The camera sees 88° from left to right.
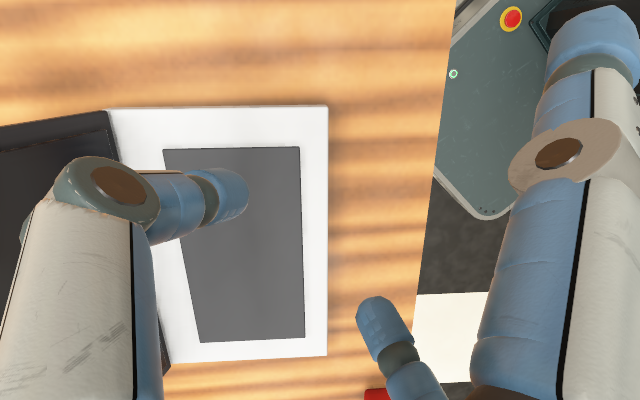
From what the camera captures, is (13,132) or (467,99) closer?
(13,132)

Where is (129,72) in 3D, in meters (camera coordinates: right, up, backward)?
(-0.144, 0.096, -0.249)

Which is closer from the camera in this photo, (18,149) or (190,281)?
(18,149)

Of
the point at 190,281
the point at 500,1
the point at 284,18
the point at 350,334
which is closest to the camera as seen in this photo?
the point at 284,18

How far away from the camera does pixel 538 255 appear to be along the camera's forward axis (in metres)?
0.056

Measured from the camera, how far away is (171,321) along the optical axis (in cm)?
32.4

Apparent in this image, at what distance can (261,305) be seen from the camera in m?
0.319

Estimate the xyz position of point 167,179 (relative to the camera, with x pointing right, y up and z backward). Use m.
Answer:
(-0.044, 0.006, -0.095)

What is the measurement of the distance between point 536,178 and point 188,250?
0.914 feet

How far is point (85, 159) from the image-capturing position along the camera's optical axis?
0.074 meters

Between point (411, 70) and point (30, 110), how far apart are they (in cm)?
29.8

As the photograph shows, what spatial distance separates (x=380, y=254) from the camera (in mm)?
325

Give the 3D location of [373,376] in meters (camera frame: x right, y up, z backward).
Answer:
(0.063, -0.209, -0.391)

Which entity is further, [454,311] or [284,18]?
[454,311]

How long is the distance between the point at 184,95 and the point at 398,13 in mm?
174

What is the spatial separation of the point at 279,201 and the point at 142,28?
0.529ft

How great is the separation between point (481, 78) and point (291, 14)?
656mm

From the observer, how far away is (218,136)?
0.842ft

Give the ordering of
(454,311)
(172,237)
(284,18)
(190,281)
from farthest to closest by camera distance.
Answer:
(454,311), (190,281), (284,18), (172,237)

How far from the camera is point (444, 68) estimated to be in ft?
0.856

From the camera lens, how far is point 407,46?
253 mm

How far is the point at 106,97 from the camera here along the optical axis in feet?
0.836

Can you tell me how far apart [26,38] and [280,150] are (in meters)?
0.196
